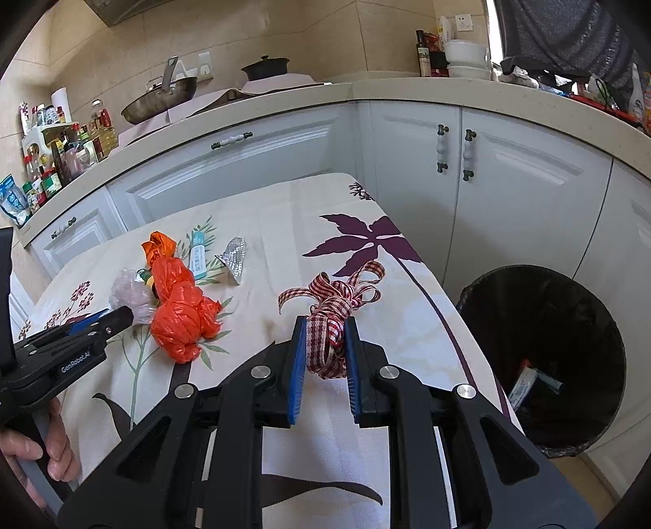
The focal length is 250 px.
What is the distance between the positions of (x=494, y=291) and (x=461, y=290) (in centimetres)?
40.1

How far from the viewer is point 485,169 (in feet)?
1.412

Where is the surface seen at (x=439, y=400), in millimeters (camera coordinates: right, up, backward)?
(36, -45, -67)

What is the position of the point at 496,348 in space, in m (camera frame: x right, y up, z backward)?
(0.251, -0.127, -0.294)

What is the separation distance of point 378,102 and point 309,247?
0.600m

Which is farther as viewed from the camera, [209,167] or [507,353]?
[209,167]

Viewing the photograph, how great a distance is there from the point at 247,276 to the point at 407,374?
0.194 metres

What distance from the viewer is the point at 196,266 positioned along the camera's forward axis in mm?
258

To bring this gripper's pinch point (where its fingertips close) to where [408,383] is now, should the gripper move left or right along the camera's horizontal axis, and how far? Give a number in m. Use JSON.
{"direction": "right", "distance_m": 0.025}

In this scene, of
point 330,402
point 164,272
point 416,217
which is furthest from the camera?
point 416,217

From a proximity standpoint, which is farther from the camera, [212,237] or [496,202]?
[496,202]

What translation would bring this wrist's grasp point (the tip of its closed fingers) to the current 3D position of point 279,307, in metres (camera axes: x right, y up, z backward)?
(-0.039, 0.000, -0.069)

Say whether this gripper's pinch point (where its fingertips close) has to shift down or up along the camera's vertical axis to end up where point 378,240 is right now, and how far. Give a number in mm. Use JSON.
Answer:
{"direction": "up", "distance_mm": 59}

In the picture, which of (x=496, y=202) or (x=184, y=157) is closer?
(x=496, y=202)

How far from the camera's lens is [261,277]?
23.4 centimetres

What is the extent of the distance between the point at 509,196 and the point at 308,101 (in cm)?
58.7

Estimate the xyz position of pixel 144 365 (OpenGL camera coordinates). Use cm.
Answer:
(-15.8, -8.9, -16.2)

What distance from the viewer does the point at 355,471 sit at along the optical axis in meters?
0.097

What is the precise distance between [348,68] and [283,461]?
3.638ft

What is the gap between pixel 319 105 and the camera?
0.655m

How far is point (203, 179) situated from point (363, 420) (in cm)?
71.7

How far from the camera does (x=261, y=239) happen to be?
0.945 feet

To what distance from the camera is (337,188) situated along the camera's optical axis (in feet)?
1.231

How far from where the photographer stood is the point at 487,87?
303mm

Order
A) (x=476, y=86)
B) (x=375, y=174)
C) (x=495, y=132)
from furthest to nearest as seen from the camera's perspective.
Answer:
(x=375, y=174)
(x=495, y=132)
(x=476, y=86)

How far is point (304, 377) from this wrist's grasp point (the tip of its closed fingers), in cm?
4.4

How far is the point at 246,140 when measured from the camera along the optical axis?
0.622 metres
